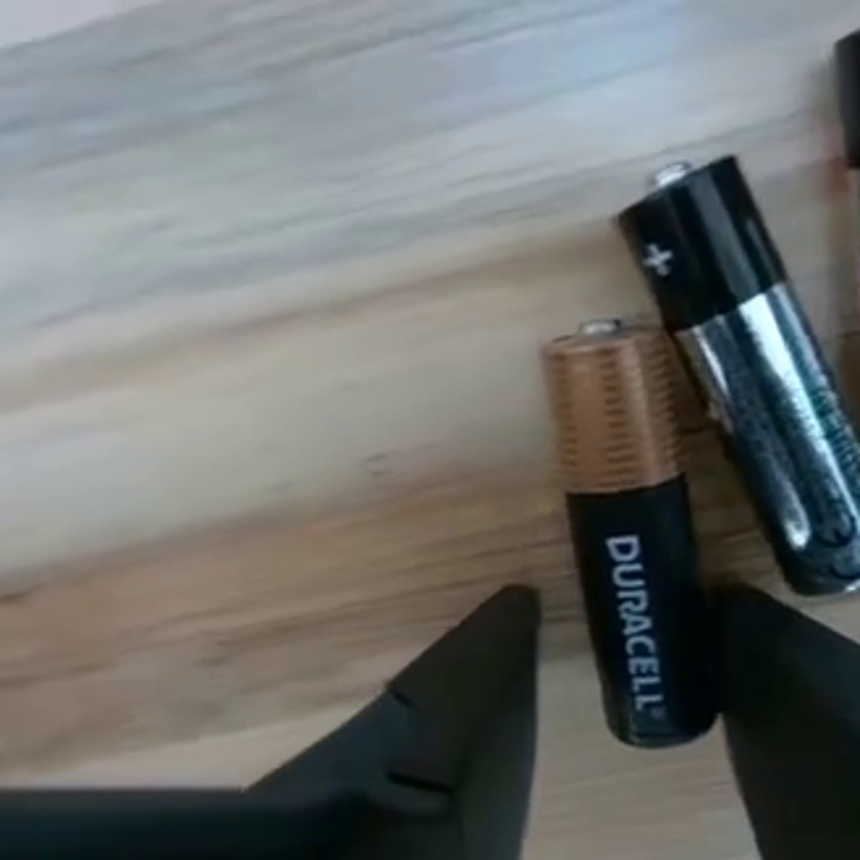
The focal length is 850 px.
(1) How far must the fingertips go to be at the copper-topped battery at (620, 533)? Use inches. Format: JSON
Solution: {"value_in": 0.8}
